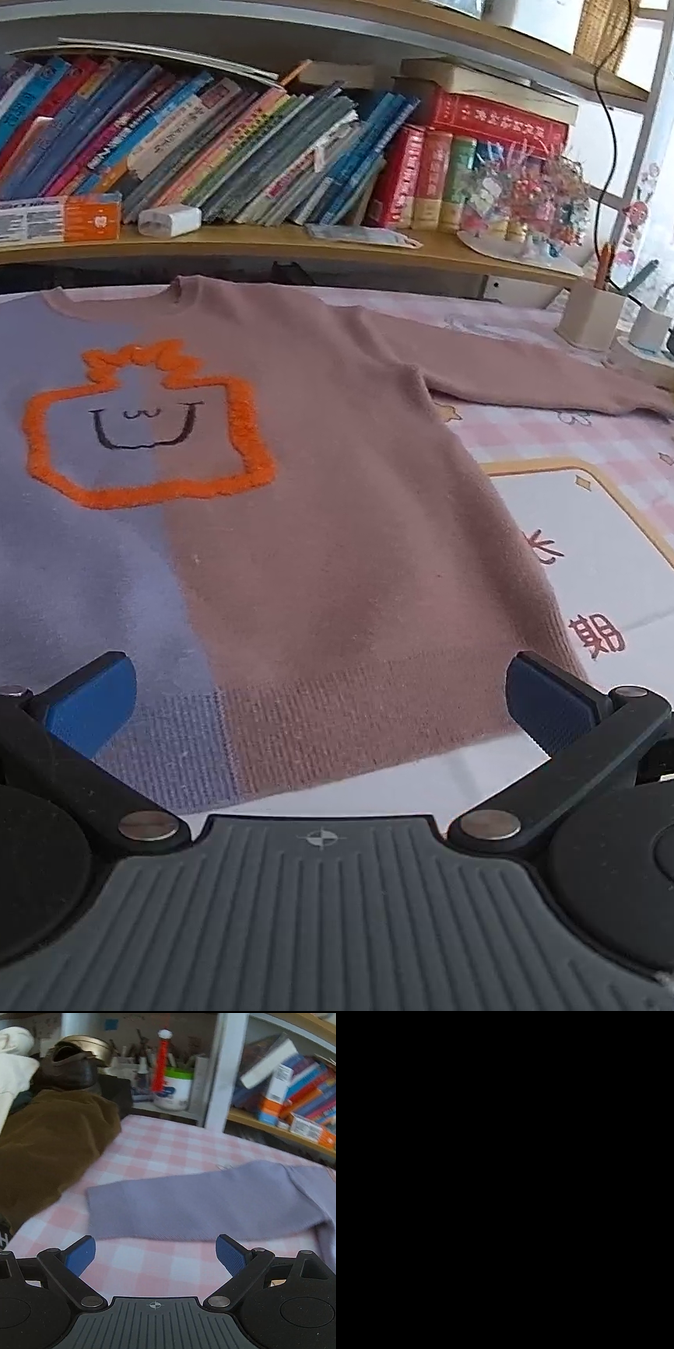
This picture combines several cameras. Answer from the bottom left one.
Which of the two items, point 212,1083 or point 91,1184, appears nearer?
point 91,1184

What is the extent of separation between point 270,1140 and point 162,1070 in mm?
371

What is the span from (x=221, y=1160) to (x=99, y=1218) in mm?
229

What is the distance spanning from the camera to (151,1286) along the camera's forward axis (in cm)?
16.4

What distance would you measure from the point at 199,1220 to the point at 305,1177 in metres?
0.266

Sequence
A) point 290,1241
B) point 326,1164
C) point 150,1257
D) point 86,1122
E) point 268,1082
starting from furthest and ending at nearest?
point 326,1164
point 268,1082
point 86,1122
point 290,1241
point 150,1257

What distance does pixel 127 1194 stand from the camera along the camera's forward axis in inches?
9.69

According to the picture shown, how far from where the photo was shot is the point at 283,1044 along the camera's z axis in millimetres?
339

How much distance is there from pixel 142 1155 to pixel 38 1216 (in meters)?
0.179

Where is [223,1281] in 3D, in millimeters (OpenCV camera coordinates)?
(51, 90, 177)

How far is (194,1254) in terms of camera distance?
0.198m

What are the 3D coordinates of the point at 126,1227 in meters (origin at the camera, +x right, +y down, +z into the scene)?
(-0.040, 0.046, 0.209)

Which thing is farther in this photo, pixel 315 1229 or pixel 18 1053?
pixel 18 1053

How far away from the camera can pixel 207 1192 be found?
27.5cm

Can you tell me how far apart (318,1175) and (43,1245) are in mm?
479

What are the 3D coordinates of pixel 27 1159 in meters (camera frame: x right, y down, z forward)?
(-0.153, -0.024, 0.203)

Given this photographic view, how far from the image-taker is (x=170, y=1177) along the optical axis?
0.289m

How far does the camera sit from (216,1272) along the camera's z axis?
0.184 meters

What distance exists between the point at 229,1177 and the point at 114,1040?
635mm

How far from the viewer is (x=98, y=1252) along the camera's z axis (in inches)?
7.14

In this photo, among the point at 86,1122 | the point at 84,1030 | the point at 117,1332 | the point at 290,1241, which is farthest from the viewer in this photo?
the point at 84,1030

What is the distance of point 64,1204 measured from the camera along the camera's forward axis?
0.719 ft

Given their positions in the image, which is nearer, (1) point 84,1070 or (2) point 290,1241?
(2) point 290,1241
